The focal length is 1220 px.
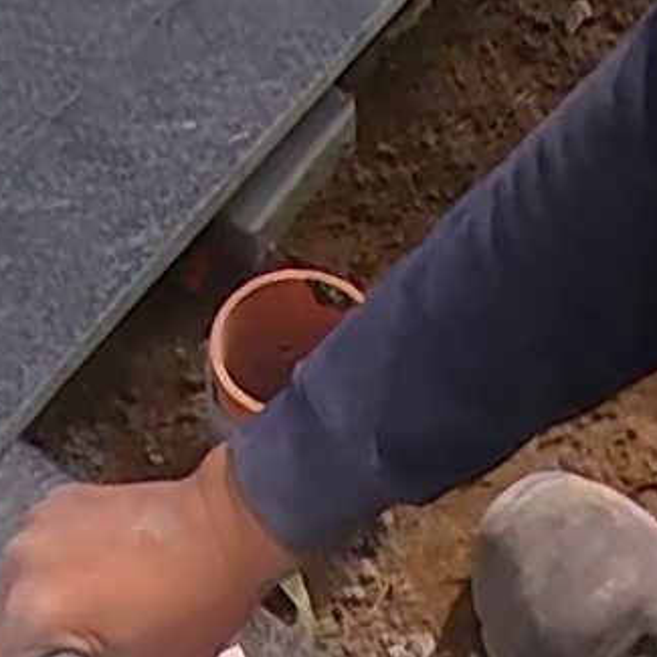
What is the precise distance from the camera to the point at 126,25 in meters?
0.711

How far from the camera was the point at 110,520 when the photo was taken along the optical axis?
45.3 cm

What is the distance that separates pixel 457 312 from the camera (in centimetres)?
40.8

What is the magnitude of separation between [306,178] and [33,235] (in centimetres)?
19.3

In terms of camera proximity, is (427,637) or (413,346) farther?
(427,637)

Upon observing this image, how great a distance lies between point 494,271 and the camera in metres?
0.402

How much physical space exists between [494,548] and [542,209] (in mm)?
261

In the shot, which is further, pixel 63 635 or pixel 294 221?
pixel 294 221

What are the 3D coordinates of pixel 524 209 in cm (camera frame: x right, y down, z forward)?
(6.3, -3.9, 39.8)

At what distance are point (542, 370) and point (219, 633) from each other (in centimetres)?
15.9

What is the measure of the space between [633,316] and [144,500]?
194 millimetres

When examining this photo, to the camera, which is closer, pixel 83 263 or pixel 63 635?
pixel 63 635

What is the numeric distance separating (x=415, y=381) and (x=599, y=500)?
0.219 metres

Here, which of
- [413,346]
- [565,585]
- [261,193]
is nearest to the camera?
[413,346]

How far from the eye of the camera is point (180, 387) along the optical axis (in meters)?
0.701

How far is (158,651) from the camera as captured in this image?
0.445 meters

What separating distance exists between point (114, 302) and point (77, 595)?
0.667 feet

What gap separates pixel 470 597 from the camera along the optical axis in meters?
0.649

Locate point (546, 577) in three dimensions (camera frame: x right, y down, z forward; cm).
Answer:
(10.1, 11.6, 57.2)

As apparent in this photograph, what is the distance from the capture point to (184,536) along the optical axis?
44.5cm

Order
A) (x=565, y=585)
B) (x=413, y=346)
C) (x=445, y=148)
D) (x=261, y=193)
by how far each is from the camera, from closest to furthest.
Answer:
(x=413, y=346) → (x=565, y=585) → (x=261, y=193) → (x=445, y=148)

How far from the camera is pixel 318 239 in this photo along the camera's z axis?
2.476 ft

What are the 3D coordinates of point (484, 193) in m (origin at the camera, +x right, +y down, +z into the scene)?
(0.052, -0.045, 0.410)
